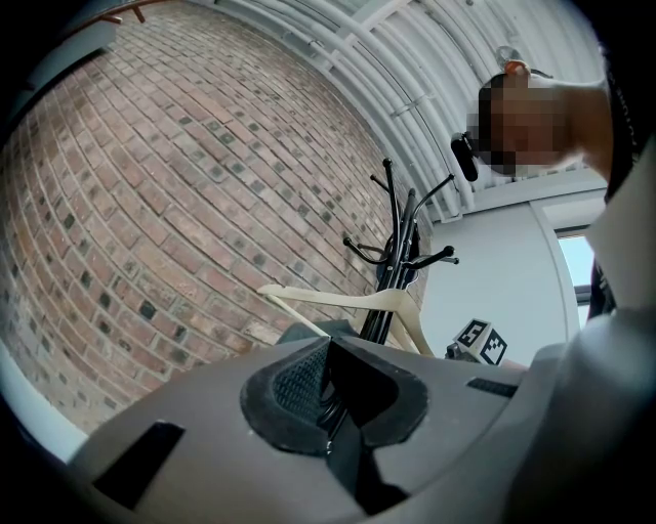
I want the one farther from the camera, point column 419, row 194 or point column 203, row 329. Point column 419, row 194.
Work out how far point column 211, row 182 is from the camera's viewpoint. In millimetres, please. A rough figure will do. Around 362 mm.
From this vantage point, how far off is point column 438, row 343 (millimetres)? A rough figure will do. Around 888 mm.
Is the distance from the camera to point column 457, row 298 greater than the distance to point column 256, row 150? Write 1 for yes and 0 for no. 1
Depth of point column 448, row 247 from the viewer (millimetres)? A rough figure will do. Around 247 mm.
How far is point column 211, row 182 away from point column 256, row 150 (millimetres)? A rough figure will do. Around 202 mm.
